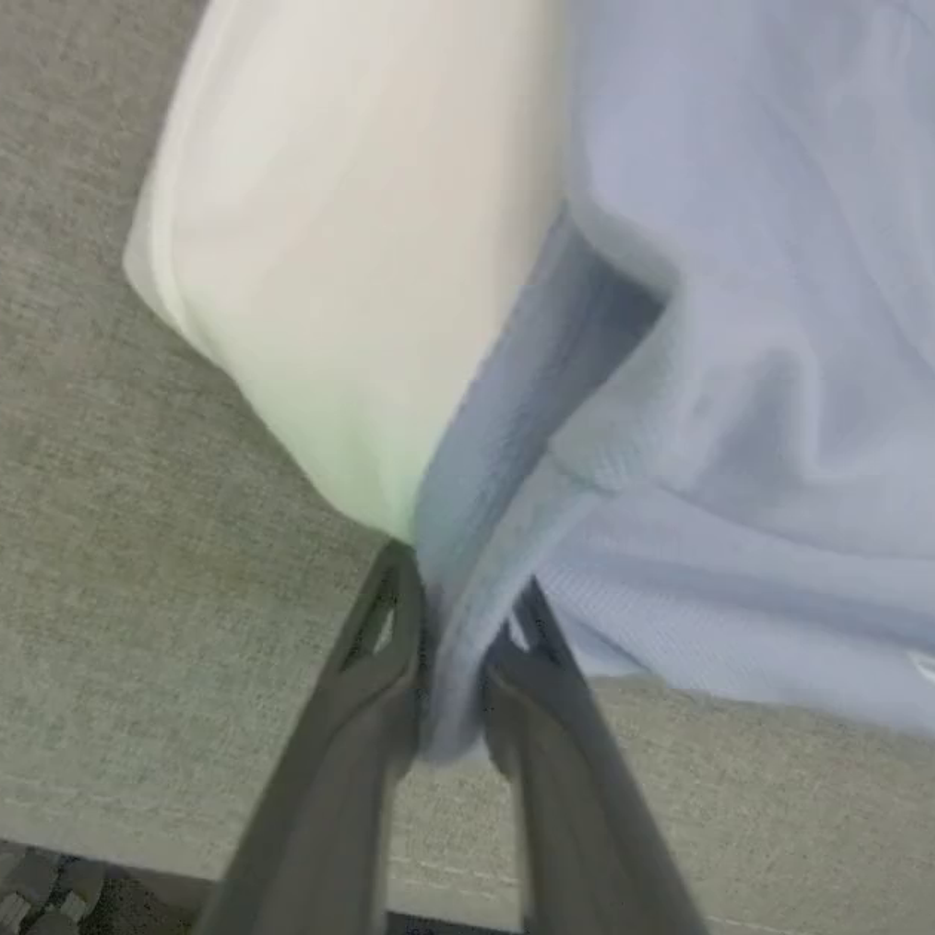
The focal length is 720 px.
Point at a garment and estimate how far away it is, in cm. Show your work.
Location: (352, 187)
Edges: (160, 146), (520, 284)
Span in the image = √((520 − 160)² + (284 − 146)²) = 386 px
Physical span ≈ 5.9 cm
Distance from the camera = focal length × physical span ÷ span in the image = 720 × 5.9 ÷ 386 = 11.0 cm
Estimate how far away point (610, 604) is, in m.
0.129
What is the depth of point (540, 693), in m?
0.080
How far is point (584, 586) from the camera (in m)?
0.127
